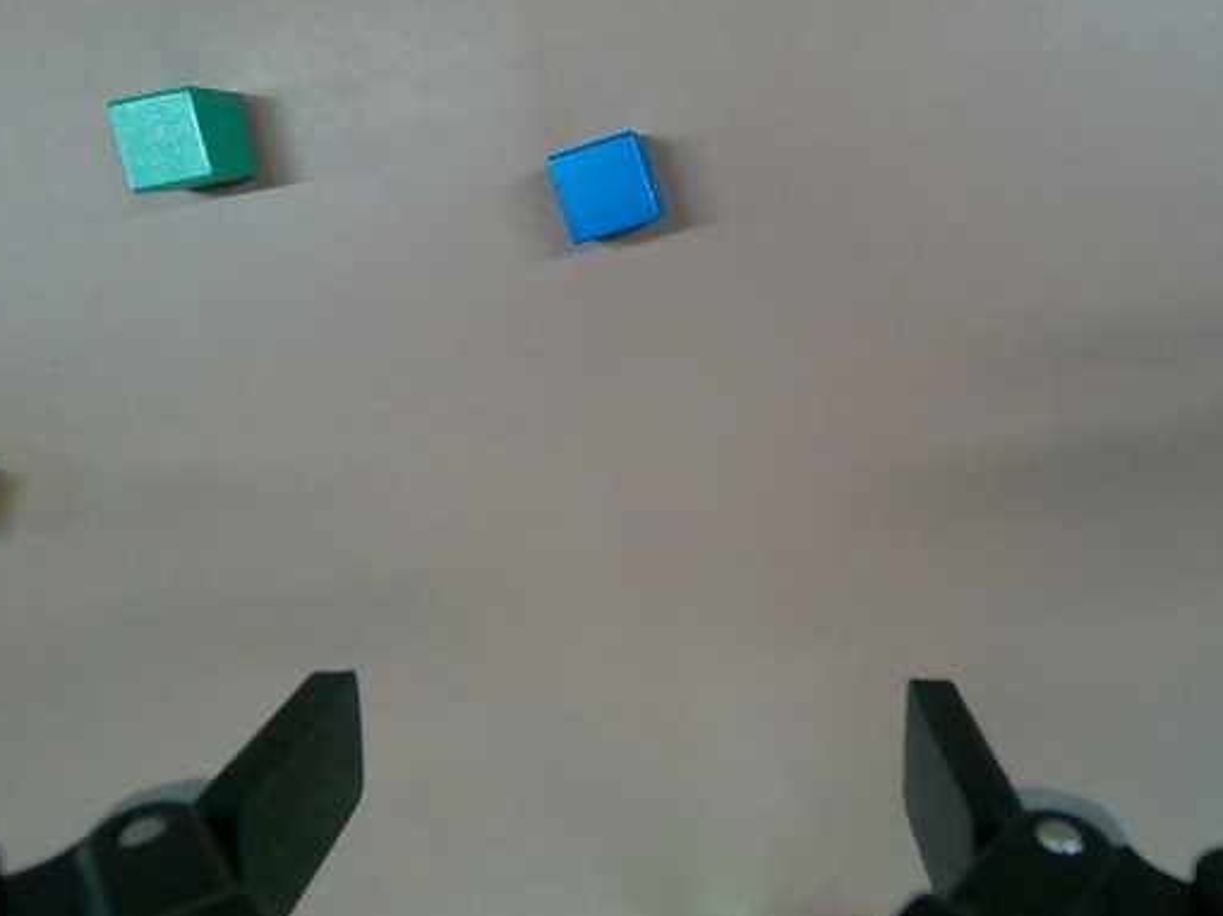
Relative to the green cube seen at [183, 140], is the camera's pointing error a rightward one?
Yes.
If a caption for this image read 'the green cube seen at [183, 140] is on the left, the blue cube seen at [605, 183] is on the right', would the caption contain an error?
No.
